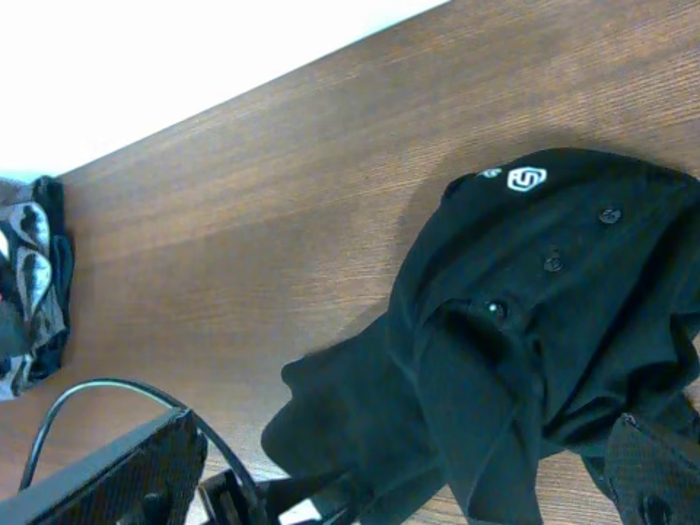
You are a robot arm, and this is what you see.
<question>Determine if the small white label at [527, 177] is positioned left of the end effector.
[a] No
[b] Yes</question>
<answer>a</answer>
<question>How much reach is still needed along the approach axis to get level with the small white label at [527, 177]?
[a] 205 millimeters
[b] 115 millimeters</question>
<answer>a</answer>
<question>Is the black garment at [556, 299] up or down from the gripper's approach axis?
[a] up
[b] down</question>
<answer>b</answer>
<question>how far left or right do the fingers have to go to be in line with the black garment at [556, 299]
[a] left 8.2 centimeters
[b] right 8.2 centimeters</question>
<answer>b</answer>
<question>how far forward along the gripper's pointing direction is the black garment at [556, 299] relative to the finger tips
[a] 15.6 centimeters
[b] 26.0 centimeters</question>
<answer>a</answer>
